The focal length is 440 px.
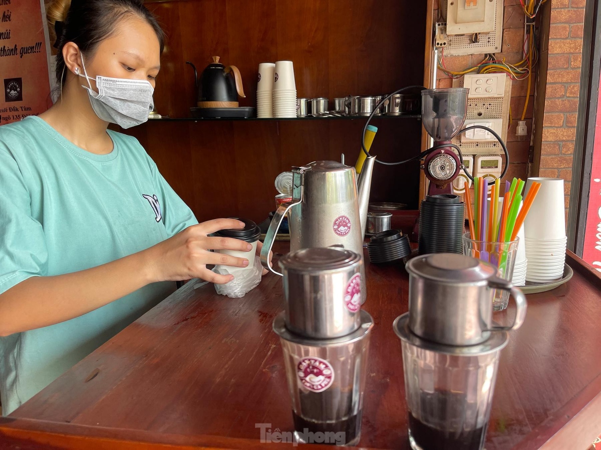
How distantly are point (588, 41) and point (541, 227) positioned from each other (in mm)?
1810

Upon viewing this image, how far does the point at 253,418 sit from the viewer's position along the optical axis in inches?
22.3

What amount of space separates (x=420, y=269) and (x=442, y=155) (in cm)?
94

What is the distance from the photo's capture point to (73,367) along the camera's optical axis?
0.71m

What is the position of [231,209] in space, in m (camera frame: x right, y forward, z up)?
(-0.44, 2.85, 0.10)

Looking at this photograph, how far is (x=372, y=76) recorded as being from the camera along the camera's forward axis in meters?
2.46

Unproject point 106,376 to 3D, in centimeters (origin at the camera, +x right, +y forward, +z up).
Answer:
(-30, 68, -23)

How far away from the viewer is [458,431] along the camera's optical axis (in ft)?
1.53

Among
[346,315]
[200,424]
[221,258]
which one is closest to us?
[346,315]

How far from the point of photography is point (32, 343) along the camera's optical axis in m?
1.04

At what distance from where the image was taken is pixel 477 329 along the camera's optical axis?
0.43 metres

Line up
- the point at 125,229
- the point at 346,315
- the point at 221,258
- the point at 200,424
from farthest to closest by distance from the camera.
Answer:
the point at 125,229 → the point at 221,258 → the point at 200,424 → the point at 346,315

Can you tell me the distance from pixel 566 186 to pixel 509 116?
470 millimetres

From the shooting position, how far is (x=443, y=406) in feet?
1.53

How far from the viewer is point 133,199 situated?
51.9 inches

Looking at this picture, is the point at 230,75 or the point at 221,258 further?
the point at 230,75

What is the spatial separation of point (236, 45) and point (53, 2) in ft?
4.63

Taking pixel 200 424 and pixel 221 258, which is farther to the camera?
pixel 221 258

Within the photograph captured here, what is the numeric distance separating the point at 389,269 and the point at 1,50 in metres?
3.18

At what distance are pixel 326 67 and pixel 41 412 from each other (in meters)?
2.30

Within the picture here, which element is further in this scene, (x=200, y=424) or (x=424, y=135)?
(x=424, y=135)

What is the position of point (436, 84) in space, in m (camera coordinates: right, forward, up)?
(0.74, 2.40, 0.76)

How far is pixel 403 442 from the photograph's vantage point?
51 centimetres
